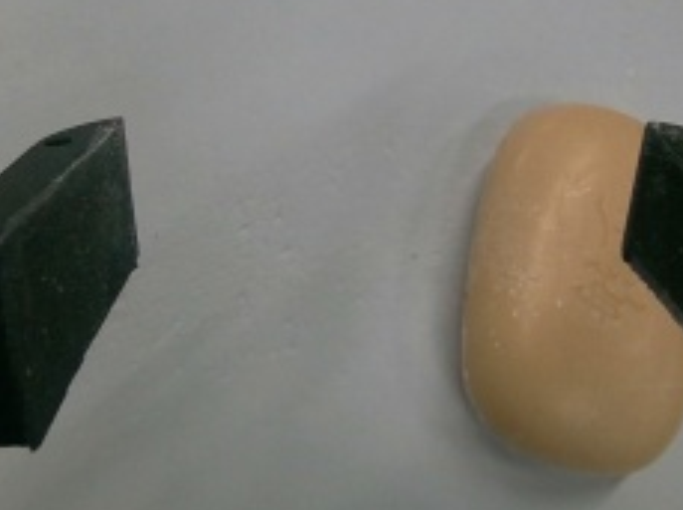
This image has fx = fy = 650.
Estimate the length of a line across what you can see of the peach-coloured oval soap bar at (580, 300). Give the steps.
Actual size: about 8.9 cm
Edge pixels: (580, 105), (580, 469)
Size in the image = 469 - 105 = 364 px
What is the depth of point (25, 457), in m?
0.14
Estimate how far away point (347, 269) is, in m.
0.17
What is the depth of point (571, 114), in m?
0.17
